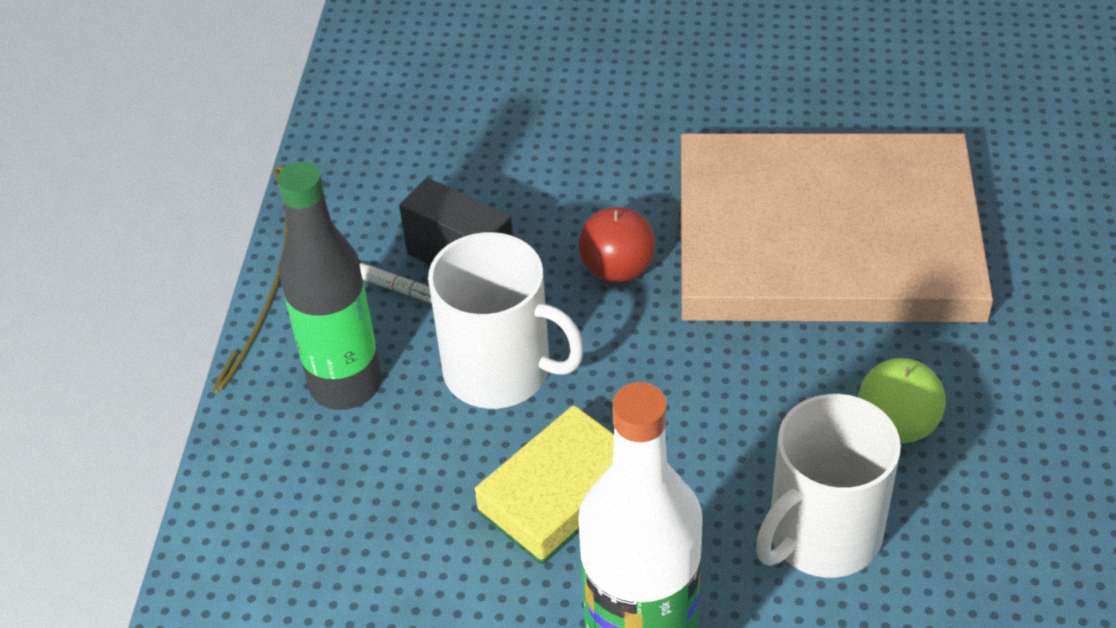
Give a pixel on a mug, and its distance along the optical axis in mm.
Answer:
[501,341], 1246 mm

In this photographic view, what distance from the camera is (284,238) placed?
4.704ft

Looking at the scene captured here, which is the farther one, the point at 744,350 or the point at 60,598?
the point at 60,598

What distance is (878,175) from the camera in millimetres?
1417

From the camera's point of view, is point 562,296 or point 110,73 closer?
point 562,296

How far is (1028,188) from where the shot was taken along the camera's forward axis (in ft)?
4.72

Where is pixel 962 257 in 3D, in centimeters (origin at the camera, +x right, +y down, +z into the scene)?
(33.2, -4.6, 135.1)

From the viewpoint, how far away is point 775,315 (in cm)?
134.7

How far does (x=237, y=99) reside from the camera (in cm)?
277.3

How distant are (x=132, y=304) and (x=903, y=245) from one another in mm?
1452

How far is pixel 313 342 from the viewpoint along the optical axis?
125.1cm

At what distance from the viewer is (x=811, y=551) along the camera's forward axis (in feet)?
3.85

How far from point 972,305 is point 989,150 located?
0.685ft

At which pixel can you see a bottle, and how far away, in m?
[325, 296], 1.211 m

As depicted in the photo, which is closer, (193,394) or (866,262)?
(866,262)

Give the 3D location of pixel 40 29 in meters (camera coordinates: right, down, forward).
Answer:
(-0.918, -0.504, 2.917)

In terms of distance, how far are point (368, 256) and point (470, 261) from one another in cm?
15.7

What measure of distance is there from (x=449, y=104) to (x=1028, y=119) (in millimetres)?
533

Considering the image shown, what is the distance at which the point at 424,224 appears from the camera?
4.499ft
